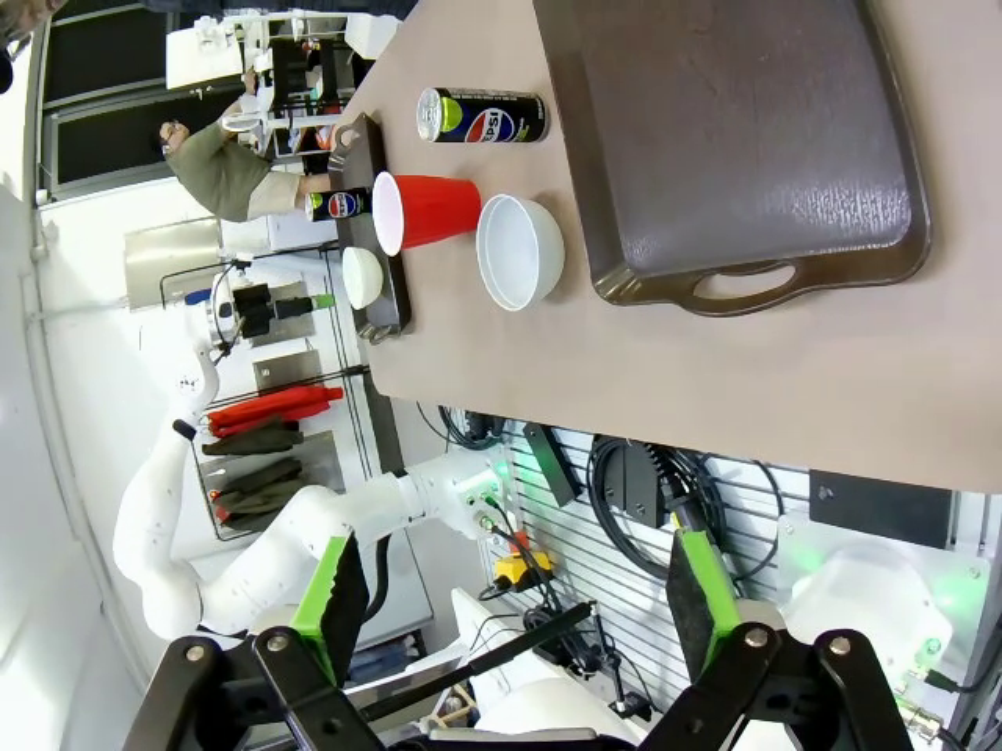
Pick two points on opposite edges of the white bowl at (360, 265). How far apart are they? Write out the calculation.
True span ≈ 10.1 cm
Opposite edges: (362, 249), (362, 307)
Apparent span = 307 − 249 = 58 px
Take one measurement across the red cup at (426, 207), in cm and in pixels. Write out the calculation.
True span ≈ 7.6 cm
Opposite edges: (426, 177), (426, 243)
Apparent span = 243 − 177 = 66 px
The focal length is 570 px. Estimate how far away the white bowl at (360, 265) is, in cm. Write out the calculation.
Distance from the camera = focal length × true span ÷ apparent span = 570 × 10.1 ÷ 58 = 99.3 cm
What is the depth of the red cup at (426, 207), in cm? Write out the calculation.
Distance from the camera = focal length × true span ÷ apparent span = 570 × 7.6 ÷ 66 = 65.6 cm
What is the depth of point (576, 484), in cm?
87.2
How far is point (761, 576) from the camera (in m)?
0.584
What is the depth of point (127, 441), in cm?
327.6
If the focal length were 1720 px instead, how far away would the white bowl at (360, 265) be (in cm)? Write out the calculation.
Distance from the camera = focal length × true span ÷ apparent span = 1720 × 10.1 ÷ 58 = 299.5 cm
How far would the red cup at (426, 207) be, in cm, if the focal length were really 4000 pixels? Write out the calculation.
Distance from the camera = focal length × true span ÷ apparent span = 4000 × 7.6 ÷ 66 = 460.6 cm
